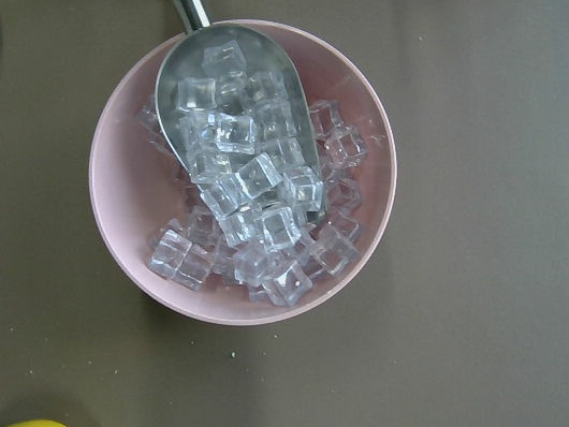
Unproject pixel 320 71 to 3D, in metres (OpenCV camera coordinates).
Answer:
(0.025, -0.099, 0.350)

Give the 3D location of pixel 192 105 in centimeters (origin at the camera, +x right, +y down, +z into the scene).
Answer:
(-6.2, -7.2, 33.4)

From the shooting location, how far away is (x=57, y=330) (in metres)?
0.410

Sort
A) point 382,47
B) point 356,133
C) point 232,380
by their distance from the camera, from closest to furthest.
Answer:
1. point 356,133
2. point 232,380
3. point 382,47

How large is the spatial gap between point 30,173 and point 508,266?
0.406m

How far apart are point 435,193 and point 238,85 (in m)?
0.181

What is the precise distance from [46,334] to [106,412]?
8.3 cm

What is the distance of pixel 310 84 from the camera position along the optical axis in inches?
14.55

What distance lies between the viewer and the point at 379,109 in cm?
32.0

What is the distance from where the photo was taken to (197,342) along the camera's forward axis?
0.402 m

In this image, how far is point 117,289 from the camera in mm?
411

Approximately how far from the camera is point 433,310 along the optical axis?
0.393 metres

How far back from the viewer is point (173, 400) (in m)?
0.397

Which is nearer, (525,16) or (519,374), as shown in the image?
(519,374)

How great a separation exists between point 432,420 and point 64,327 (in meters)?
0.306

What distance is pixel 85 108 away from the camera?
43.3cm

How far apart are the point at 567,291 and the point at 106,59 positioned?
0.427 metres

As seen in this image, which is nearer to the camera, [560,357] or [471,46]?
[560,357]

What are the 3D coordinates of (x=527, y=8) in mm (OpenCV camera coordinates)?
(202, -171, 419)

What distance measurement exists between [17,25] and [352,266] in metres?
0.374

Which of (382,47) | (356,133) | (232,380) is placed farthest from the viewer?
(382,47)

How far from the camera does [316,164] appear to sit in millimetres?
326

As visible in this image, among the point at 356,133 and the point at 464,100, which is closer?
the point at 356,133
